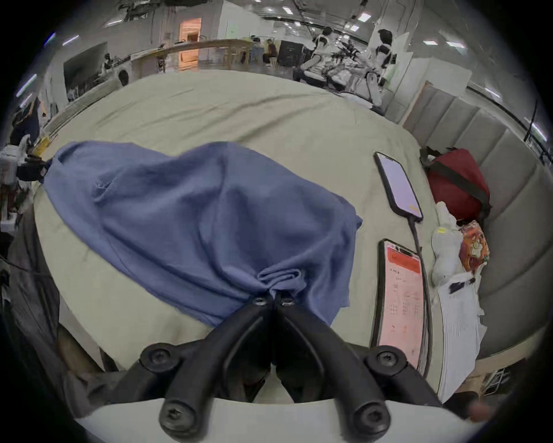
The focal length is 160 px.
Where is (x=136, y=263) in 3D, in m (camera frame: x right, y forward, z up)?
(-0.111, 0.095, -0.033)

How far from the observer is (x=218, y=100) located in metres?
0.31

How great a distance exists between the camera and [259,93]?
0.39 metres

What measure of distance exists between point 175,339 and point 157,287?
41mm

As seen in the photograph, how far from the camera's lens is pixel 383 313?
0.382 ft

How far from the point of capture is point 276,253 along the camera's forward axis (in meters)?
0.12

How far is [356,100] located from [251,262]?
243.9 centimetres

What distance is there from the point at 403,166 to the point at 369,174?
6.66 inches

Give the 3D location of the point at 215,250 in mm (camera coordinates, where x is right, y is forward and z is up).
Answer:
(-43, 109, -20)

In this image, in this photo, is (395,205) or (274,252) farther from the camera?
(395,205)

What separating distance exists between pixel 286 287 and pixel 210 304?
0.05 meters

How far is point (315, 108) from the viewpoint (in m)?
0.38

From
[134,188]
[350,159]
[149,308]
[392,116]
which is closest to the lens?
[149,308]

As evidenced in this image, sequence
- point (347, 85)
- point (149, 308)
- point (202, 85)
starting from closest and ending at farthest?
point (149, 308) → point (202, 85) → point (347, 85)

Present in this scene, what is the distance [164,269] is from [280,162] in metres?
0.18

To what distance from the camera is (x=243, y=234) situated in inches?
4.74

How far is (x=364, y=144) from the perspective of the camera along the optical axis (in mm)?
307

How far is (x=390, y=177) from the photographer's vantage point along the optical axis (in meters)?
0.24

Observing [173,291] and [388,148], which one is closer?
[173,291]

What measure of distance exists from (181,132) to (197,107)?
12.3cm

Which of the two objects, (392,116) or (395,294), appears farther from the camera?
(392,116)

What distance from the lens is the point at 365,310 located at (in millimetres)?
121

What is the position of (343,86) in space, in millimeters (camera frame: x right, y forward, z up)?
(1763, 3091, 3544)
